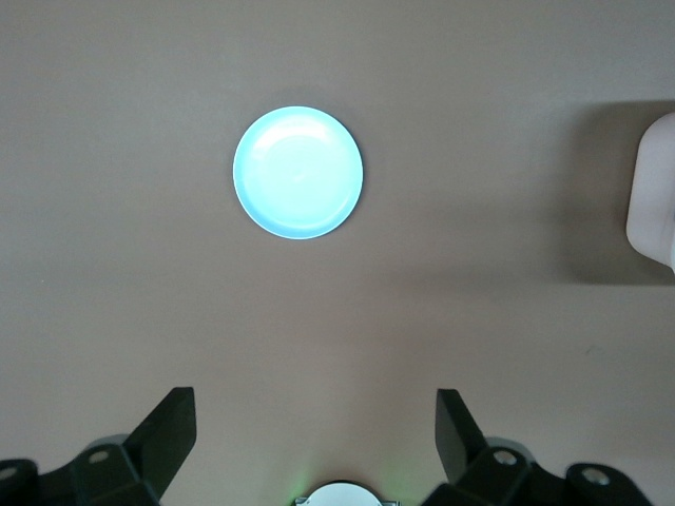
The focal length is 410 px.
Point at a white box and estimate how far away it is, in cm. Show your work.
Location: (653, 190)
Opposite edges: (650, 127), (650, 257)
Span in pixels = 257 − 127 = 130 px
Physical span ≈ 17.0 cm
Depth = focal length × physical span ÷ span in pixels = 410 × 17.0 ÷ 130 = 53.6 cm
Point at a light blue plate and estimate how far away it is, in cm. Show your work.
Location: (300, 172)
Opposite edges: (297, 106), (297, 238)
Span in pixels = 238 − 106 = 132 px
Physical span ≈ 18.4 cm
Depth = focal length × physical span ÷ span in pixels = 410 × 18.4 ÷ 132 = 57.2 cm
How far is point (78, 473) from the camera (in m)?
0.098
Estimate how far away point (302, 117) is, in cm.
56.6
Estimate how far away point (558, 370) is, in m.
0.641
